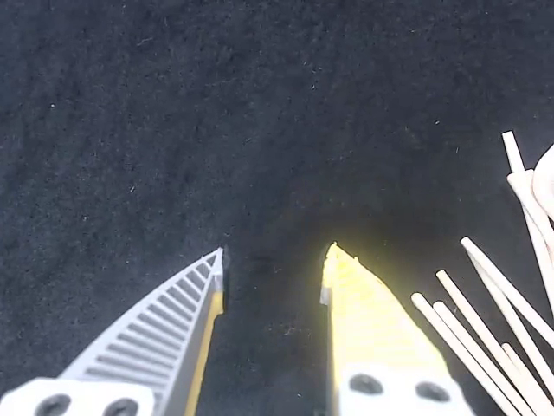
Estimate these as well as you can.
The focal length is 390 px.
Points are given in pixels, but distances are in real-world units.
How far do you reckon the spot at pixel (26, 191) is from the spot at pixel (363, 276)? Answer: About 16.7 cm
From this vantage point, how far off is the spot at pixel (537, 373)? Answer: About 20.7 cm
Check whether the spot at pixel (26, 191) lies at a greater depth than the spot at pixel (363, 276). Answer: Yes
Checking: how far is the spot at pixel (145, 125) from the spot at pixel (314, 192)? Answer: About 9.0 cm
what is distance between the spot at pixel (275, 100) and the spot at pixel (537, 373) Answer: About 19.8 cm
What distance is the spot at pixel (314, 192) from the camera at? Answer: About 19.9 cm
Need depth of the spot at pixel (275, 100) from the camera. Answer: About 19.7 cm
